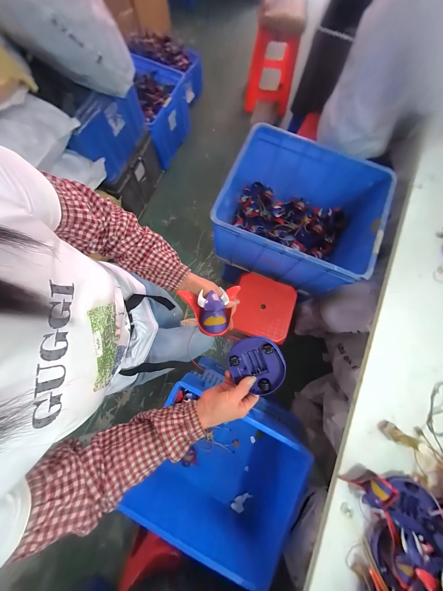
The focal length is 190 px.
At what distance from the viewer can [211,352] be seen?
127.4cm

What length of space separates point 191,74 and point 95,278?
1.919m

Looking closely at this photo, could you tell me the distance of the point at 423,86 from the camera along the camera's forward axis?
725mm

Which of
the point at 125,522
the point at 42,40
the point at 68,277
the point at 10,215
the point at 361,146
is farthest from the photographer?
the point at 125,522

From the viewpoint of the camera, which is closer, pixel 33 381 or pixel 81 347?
pixel 33 381

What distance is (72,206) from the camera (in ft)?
0.895

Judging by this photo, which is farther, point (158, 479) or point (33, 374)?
point (158, 479)

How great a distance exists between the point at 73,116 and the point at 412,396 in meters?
1.508

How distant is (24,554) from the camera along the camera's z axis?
0.698 ft

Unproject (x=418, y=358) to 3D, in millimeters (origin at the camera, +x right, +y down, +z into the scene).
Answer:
(591, 190, 580)

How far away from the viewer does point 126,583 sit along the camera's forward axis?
0.643 m

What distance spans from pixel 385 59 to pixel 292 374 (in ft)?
4.766

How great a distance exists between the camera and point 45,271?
0.193 metres

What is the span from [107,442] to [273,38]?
2.164m

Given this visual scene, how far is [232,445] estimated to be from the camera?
32.32 inches

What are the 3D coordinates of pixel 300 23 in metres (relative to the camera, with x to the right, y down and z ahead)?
(0.479, -1.651, 1.176)

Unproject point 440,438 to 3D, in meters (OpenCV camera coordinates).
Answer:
(0.594, 0.386, 0.525)

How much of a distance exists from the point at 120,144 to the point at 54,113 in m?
0.290

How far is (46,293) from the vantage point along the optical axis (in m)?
0.191

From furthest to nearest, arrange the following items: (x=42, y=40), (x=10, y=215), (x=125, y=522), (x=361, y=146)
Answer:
(x=125, y=522), (x=361, y=146), (x=42, y=40), (x=10, y=215)

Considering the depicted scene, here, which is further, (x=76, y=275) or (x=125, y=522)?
(x=125, y=522)

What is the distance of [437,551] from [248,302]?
80.2 cm

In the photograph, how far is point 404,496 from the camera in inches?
19.78
